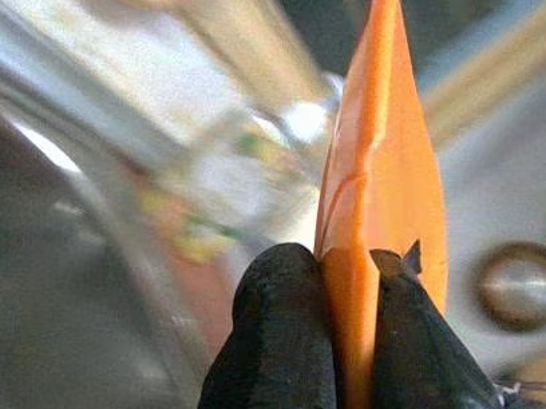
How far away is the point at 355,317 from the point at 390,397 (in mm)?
11

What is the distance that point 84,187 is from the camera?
1.178 feet

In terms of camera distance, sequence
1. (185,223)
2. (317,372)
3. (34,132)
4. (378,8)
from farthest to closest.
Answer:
(185,223) > (34,132) > (378,8) > (317,372)

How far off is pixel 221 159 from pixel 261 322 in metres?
0.334

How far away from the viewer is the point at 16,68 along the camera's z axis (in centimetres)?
34.9

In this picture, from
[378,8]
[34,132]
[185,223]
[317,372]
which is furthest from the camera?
[185,223]

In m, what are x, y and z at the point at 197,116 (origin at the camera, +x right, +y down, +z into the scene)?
(-0.070, -0.080, 0.508)

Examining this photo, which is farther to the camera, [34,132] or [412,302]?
[34,132]

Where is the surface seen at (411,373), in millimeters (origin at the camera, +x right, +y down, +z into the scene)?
(16, 19, 61)

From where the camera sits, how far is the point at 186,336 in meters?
0.351

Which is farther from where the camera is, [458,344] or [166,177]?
[166,177]

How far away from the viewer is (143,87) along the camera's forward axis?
0.454m

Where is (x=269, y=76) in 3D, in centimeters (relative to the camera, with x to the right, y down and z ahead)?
(-0.3, -12.4, 53.6)

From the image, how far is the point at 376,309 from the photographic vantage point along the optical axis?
2.75 inches

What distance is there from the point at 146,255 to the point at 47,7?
17.8 cm

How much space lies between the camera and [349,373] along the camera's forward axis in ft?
0.215

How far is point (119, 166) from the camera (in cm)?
42.9

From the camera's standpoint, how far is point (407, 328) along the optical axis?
2.62 inches

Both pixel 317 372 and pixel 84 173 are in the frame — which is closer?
pixel 317 372

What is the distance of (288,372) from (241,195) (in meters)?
0.353

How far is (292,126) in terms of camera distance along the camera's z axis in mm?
414

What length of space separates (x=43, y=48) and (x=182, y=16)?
10.9cm

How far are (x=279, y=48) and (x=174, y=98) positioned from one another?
11.4 cm
